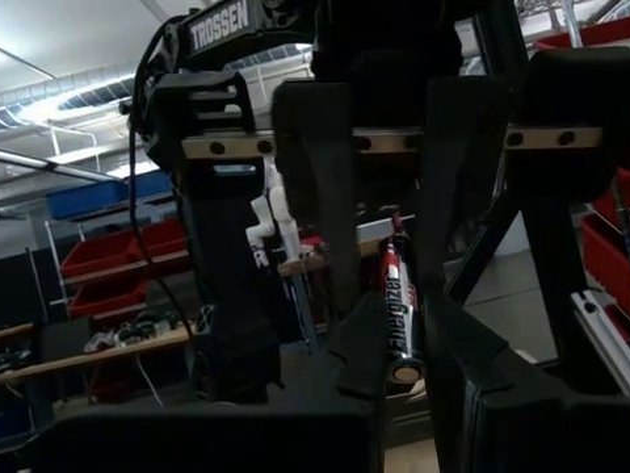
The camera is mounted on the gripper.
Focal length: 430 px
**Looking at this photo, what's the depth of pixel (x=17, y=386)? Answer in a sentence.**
Seen from the camera, pixel (x=17, y=386) lies at a depth of 2.71 metres.

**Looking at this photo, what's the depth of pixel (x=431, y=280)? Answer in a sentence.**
Seen from the camera, pixel (x=431, y=280) lies at a depth of 0.12 metres.

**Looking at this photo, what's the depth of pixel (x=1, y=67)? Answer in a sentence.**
Seen from the camera, pixel (x=1, y=67) lies at a depth of 3.34 metres.

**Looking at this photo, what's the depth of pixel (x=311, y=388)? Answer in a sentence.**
Seen from the camera, pixel (x=311, y=388) lies at a depth of 0.06 metres.

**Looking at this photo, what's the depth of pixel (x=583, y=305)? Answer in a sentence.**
Seen from the camera, pixel (x=583, y=305) lies at a depth of 0.39 metres.

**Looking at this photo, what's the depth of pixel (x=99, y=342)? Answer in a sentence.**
Seen from the camera, pixel (x=99, y=342) lies at a depth of 2.36 metres.

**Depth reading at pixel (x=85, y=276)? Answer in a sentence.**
Relative to the camera, pixel (x=85, y=276) sits at a depth of 3.24 metres.

